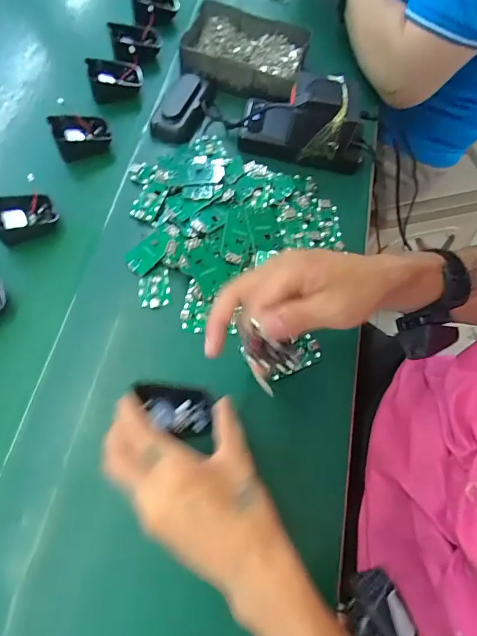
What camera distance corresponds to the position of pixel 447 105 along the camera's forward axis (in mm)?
577

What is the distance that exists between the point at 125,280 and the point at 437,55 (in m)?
0.497

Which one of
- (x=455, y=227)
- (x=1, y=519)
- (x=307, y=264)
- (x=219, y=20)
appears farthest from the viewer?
(x=455, y=227)

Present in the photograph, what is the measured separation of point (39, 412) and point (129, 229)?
0.213 m

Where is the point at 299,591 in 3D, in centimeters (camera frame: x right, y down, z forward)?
(3.7, 16.7, 23.6)

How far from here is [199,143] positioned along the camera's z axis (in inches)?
18.62

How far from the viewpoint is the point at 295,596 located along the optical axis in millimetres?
236

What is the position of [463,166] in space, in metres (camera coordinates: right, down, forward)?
(0.455, -0.307, 0.786)

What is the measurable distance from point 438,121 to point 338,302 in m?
0.506

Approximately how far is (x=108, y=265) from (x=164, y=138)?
7.26 inches

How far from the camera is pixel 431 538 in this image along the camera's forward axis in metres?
0.391

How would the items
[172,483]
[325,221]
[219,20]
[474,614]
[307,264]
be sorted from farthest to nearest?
[219,20] → [325,221] → [474,614] → [307,264] → [172,483]

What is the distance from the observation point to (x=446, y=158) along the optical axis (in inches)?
27.32

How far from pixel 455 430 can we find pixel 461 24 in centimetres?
48.6

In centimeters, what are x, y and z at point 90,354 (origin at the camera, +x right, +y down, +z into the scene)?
(-15.3, 3.7, 39.4)

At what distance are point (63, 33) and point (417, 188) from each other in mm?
806

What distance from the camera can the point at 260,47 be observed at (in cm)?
54.5

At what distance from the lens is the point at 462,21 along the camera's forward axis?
47.4 cm

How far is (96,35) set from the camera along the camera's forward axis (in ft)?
2.465

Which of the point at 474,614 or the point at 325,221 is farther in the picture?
the point at 325,221

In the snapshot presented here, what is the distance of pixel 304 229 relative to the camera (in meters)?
0.438

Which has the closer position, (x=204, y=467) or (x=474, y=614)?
(x=204, y=467)
